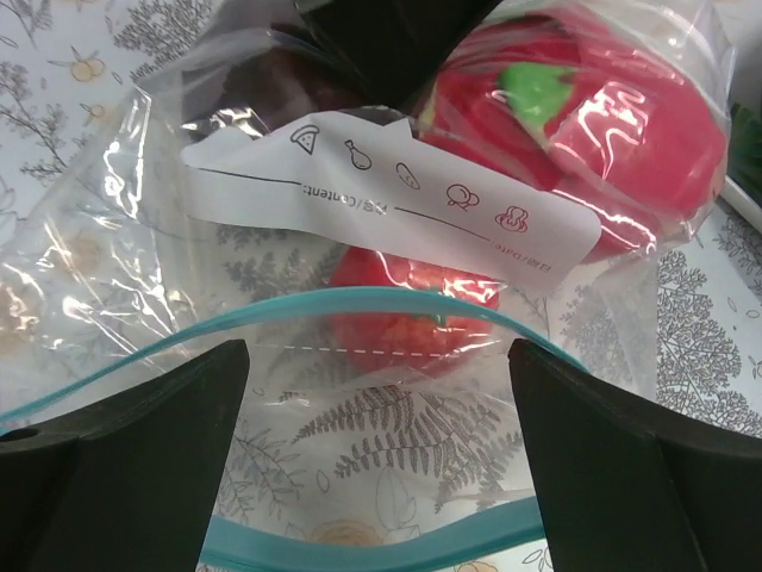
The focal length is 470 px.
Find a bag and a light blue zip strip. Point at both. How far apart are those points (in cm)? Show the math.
Bag: pixel (255, 201), depth ≈ 14.2 cm
Light blue zip strip: pixel (233, 547), depth ≈ 17.9 cm
Gap in the image plane ≈ 12.7 cm
Depth gap = 17.9 - 14.2 = 3.7 cm
Total distance = √(gap in the image plane² + depth gap²) = √(12.7² + 3.7²) = 13.2 cm
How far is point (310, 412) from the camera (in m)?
0.20
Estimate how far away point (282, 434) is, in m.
0.20
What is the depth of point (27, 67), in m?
0.22
